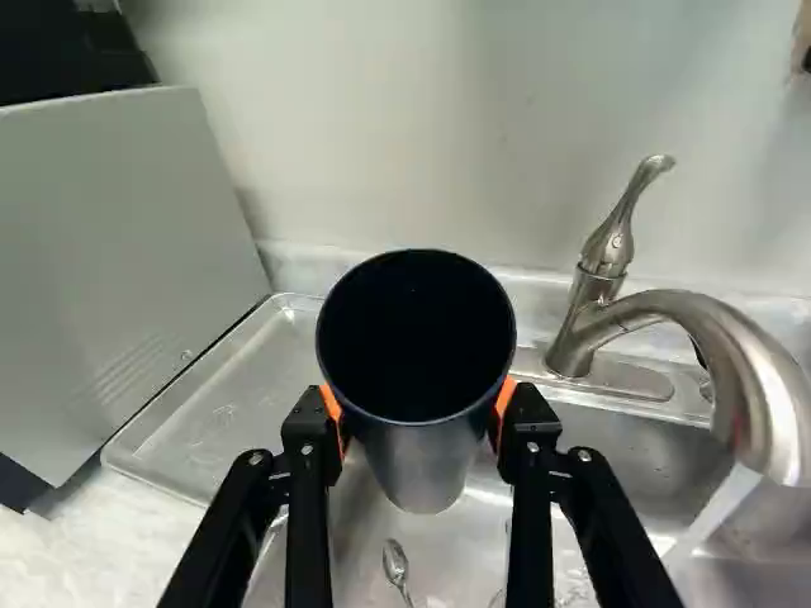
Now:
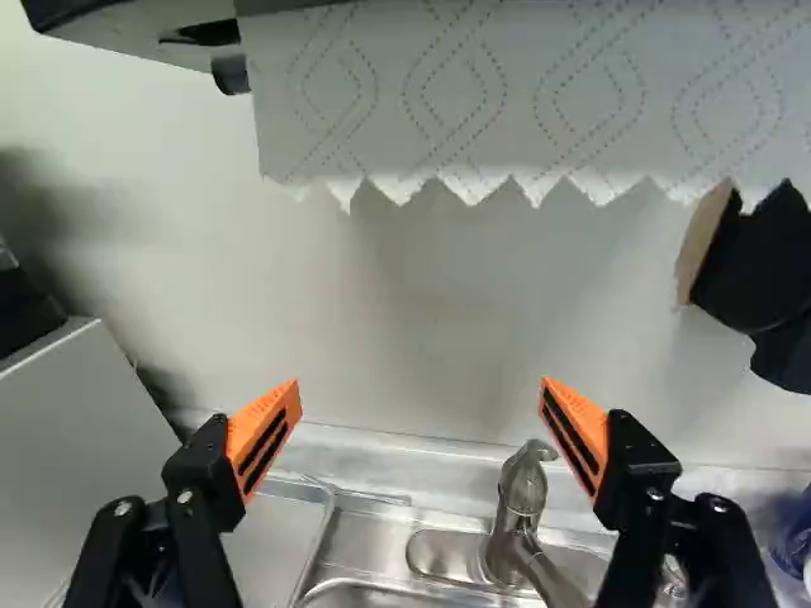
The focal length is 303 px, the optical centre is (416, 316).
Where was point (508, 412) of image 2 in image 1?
[582, 226]
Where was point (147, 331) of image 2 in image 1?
[227, 136]
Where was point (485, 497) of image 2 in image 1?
[545, 325]
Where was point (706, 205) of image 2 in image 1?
out of view
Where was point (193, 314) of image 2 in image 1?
[274, 110]
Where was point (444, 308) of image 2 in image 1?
[540, 82]
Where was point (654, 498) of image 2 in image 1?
on the gripper
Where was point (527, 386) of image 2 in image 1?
[610, 190]
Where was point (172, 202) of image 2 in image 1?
out of view
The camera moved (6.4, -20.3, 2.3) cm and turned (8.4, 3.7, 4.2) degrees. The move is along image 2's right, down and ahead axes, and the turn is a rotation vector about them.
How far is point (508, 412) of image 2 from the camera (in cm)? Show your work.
Same point in image 1: (582, 226)
Lens distortion: small
Without the rotation = (582, 226) rotated by (-8.4, -3.7, -4.2) degrees = (547, 264)
Shift in y = 264 - 412 = -148 px
Pixels from centre = 264 - 316 = -52 px
Depth = (focal length * move down - pixels from centre * move ahead) / shift = (303 * (-20.3) - (-52) * 2.3) / (-148) = (-6150.9 - (-119.6)) / (-148) = -6031.3 / (-148) = 40.8 cm
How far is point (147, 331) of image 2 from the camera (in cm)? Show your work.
Same point in image 1: (227, 136)
Lens distortion: small
Without the rotation = (227, 136) rotated by (-8.4, -3.7, -4.2) degrees = (202, 200)
Shift in y = 200 - 331 = -131 px
Pixels from centre = 200 - 316 = -116 px
Depth = (focal length * move down - pixels from centre * move ahead) / shift = (303 * (-20.3) - (-116) * 2.3) / (-131) = (-6150.9 - (-266.8)) / (-131) = -5884.1 / (-131) = 44.9 cm
